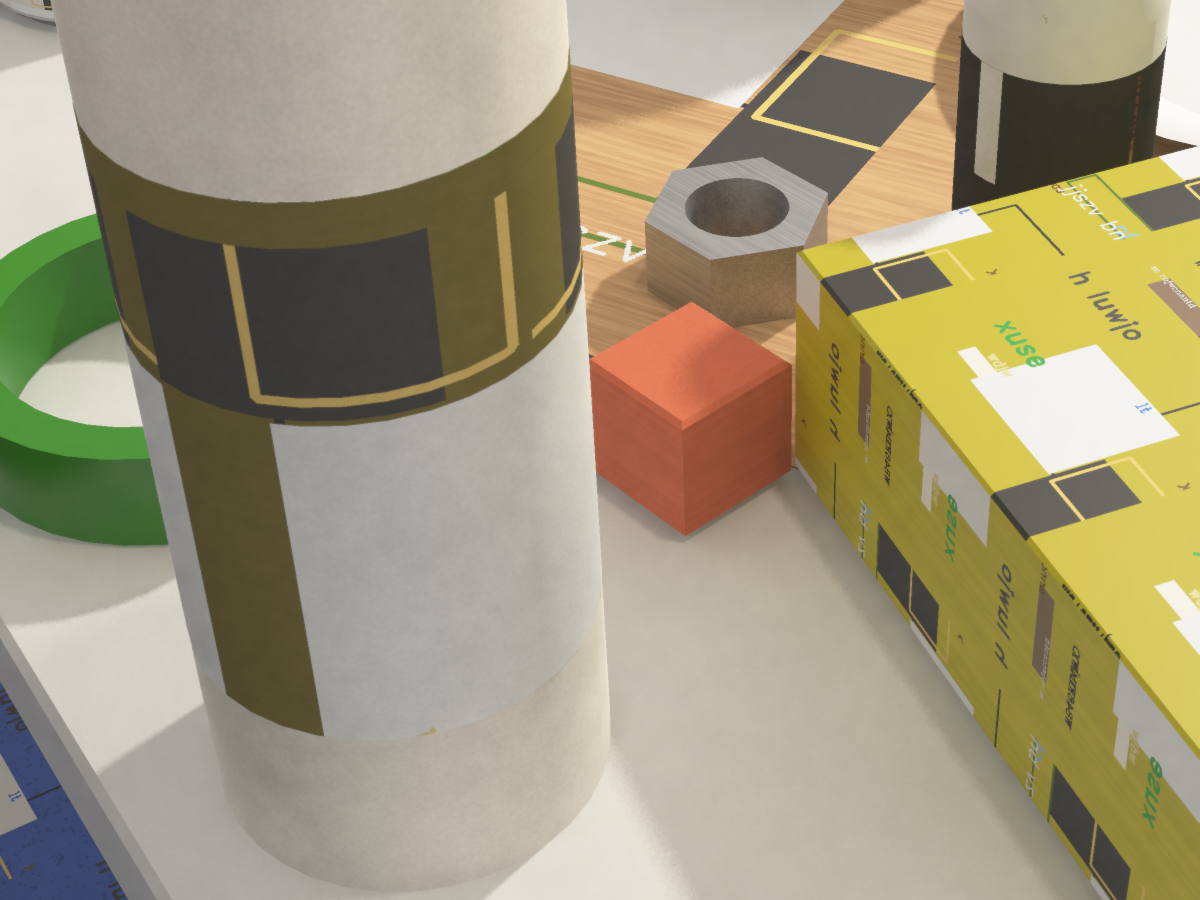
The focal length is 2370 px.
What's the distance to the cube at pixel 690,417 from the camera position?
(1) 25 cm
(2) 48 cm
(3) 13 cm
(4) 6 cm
2

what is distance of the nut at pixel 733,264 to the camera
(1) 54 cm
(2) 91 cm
1

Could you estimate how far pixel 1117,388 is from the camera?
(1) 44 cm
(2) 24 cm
1

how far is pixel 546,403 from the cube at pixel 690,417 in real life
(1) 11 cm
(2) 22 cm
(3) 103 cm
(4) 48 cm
1

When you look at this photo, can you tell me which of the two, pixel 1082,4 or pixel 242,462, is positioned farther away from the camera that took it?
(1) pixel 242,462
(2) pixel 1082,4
2

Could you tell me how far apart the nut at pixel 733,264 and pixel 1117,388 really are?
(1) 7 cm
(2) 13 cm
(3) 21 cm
2

